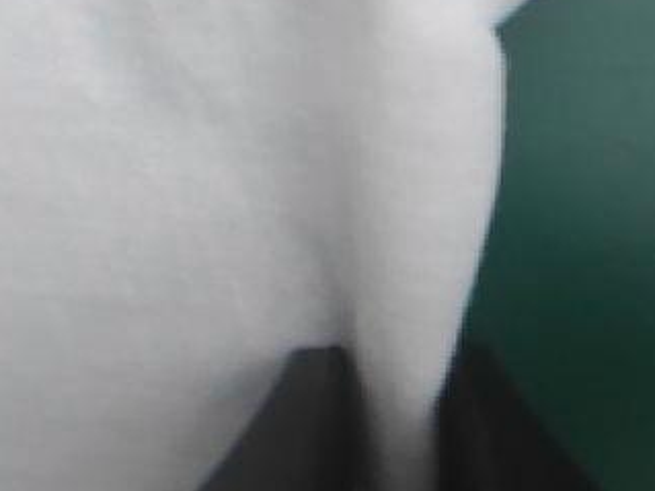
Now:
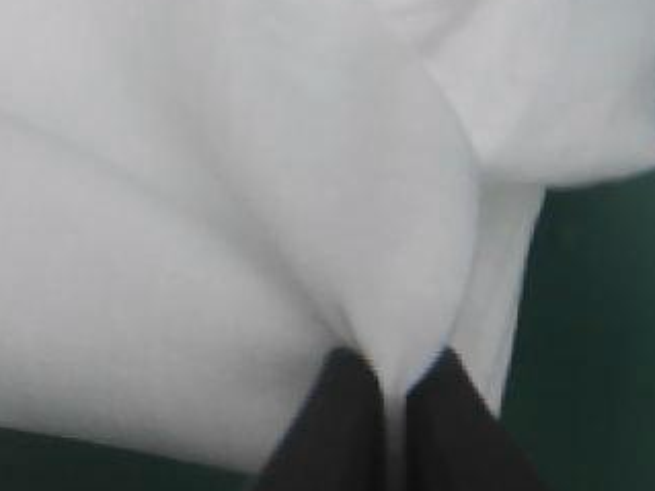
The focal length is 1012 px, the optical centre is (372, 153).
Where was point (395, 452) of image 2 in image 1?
on the gripper
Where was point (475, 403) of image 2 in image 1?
on the gripper
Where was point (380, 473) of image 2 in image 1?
on the gripper
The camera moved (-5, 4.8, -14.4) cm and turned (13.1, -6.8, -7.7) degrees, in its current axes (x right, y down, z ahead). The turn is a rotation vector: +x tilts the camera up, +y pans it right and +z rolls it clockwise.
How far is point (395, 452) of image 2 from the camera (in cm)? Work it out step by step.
Match in image 1: it moves with the camera, so can't triangulate
Depth ≈ 10.8 cm
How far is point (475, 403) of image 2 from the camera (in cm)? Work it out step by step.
Match in image 1: it moves with the camera, so can't triangulate
Depth ≈ 10.1 cm
